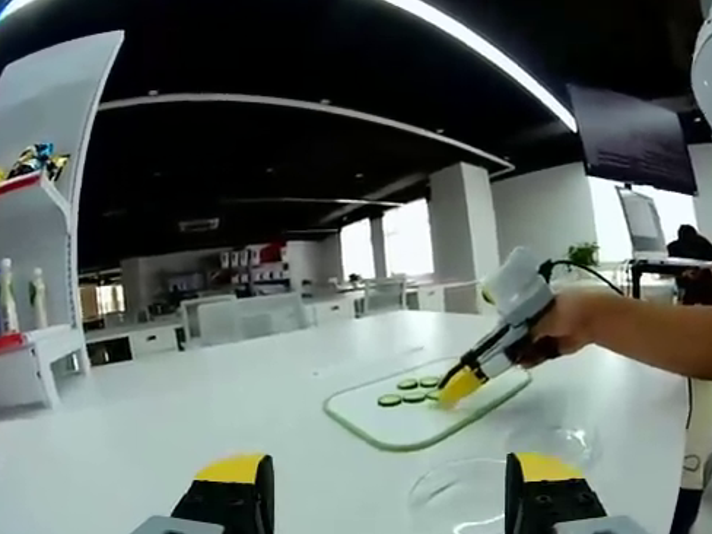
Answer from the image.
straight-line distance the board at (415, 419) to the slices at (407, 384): 112 millimetres.
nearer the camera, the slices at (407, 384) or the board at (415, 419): The board.
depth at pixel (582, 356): 431 millimetres.
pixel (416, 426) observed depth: 307 millimetres.
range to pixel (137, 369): 694 millimetres.
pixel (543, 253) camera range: 4475 millimetres.
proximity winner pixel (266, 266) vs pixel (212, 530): Pixel (212, 530).
